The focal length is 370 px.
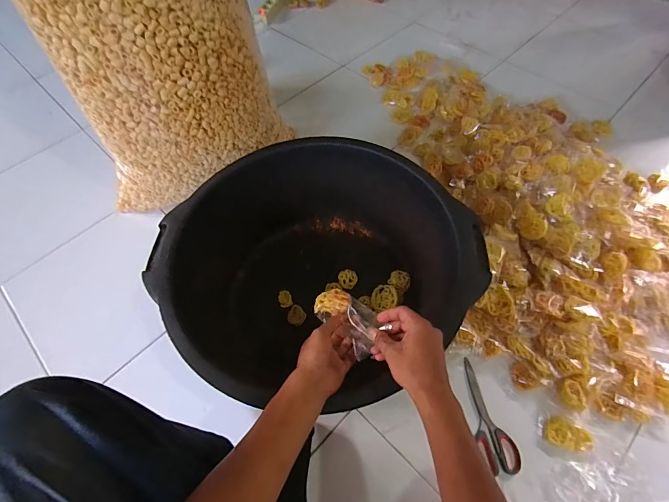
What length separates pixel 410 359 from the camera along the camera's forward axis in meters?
0.431

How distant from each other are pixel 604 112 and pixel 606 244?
0.562 metres

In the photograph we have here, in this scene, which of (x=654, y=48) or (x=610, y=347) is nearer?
(x=610, y=347)

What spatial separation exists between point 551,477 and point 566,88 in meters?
1.111

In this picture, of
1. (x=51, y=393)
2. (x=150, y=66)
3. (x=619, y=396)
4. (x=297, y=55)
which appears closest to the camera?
(x=51, y=393)

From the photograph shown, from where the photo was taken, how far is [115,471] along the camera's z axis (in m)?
0.343

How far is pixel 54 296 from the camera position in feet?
2.689

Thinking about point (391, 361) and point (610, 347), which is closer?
point (391, 361)

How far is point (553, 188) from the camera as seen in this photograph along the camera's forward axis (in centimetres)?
82.9

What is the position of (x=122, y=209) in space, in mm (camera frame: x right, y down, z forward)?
(-543, -107, 940)

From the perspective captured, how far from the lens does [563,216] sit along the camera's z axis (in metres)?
0.802

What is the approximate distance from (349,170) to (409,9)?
1073mm

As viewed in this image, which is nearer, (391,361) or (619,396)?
(391,361)

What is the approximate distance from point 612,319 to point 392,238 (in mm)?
461

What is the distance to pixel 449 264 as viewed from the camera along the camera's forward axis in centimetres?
64.2

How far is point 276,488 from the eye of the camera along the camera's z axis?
0.386 m

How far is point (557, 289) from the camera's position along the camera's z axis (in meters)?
0.739

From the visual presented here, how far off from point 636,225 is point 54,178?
1528 mm

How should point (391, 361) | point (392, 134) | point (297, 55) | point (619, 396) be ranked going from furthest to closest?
1. point (297, 55)
2. point (392, 134)
3. point (619, 396)
4. point (391, 361)

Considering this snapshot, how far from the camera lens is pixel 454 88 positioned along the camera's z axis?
44.55 inches

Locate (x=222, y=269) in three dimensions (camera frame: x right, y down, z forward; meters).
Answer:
(-0.214, 0.036, 0.699)

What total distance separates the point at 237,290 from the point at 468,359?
49.5 cm

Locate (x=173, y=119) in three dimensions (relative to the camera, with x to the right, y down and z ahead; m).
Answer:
(-0.299, -0.246, 0.683)
